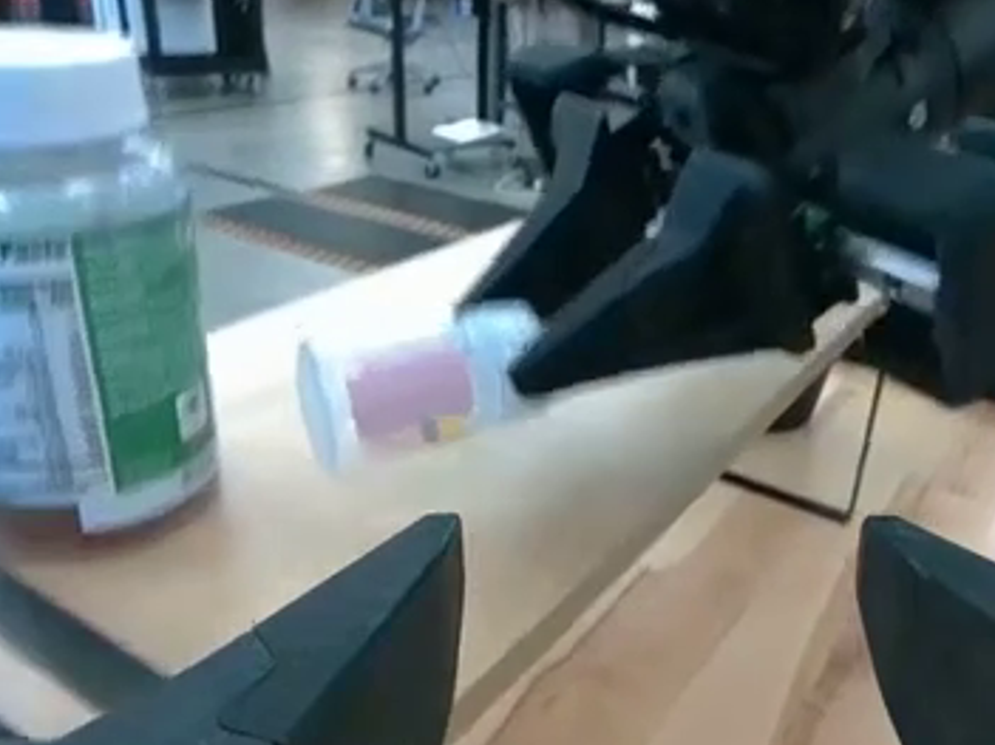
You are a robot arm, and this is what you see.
[request] To place the vial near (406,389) at the bottle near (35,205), which direction across the image would it travel, left or right?
[reply] Left
[request] Against the bottle, is the vial down or up in the picture?
[reply] Down
